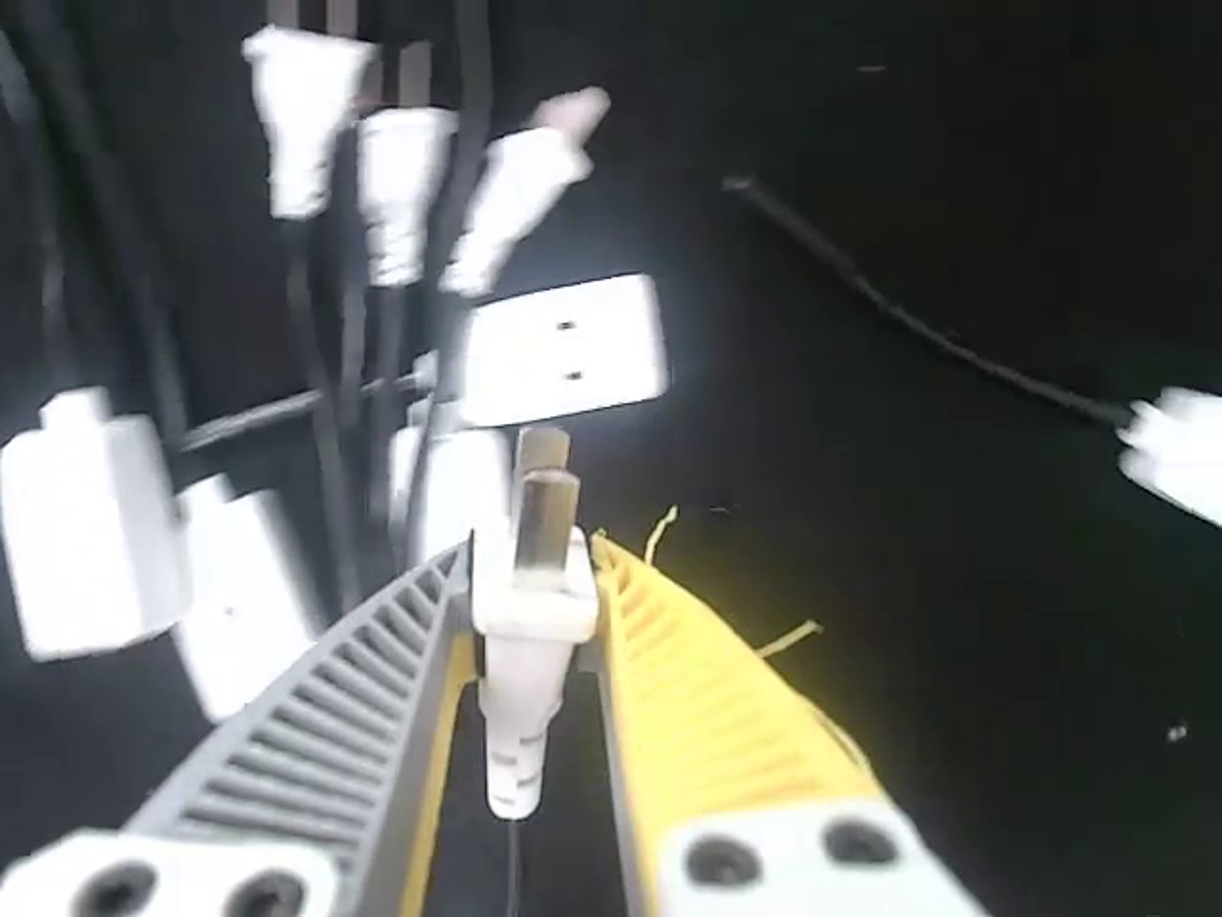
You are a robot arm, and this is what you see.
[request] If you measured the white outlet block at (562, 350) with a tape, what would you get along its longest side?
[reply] About 2.1 inches.
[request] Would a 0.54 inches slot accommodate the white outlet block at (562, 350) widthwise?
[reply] No.
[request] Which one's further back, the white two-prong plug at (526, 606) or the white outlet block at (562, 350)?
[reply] The white outlet block.
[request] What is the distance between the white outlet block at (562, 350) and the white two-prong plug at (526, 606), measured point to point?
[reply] About 4.2 inches.
